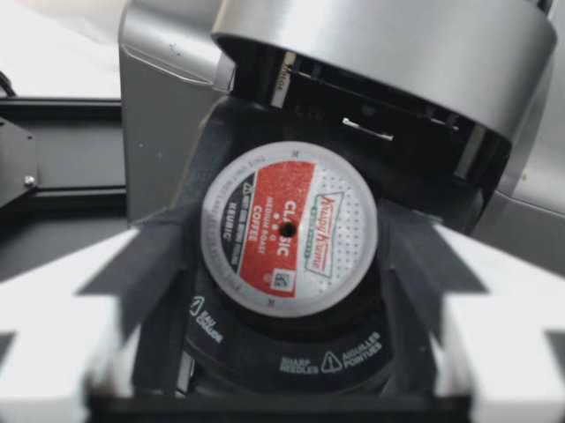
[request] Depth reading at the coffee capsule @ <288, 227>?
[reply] 12.5 cm.
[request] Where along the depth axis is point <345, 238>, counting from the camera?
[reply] 12.3 cm from the camera.
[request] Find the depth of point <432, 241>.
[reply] The camera is 9.3 cm from point <432, 241>.
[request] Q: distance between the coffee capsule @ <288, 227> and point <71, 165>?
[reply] They're about 50.7 cm apart.
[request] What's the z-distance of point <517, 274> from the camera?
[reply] Looks like 7.8 cm.
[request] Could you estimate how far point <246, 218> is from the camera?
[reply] I'd estimate 12.6 cm.
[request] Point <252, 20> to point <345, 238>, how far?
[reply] Best guess: 6.3 cm.
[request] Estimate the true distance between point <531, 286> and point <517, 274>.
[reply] My estimate is 0.4 cm.
